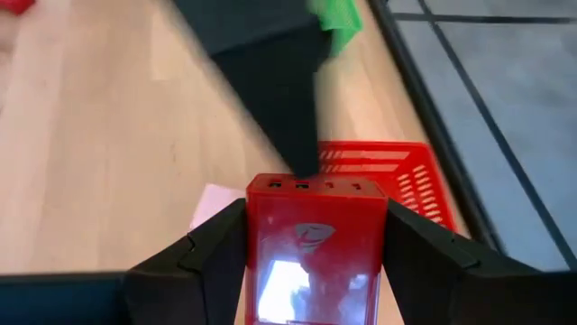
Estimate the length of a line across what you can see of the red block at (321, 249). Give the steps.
True span ≈ 4.2 cm
Edge pixels: (248, 248), (381, 250)
Apparent span = √((381 - 248)² + (250 - 248)²) = 133 px
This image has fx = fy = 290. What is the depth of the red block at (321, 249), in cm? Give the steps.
Depth = focal length · true span / apparent span = 290 · 4.2 / 133 = 9.2 cm
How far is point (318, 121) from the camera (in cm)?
7.4
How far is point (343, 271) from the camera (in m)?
0.091
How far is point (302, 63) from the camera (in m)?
0.070
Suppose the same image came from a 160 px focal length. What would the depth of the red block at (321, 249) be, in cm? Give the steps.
Depth = focal length · true span / apparent span = 160 · 4.2 / 133 = 5.1 cm
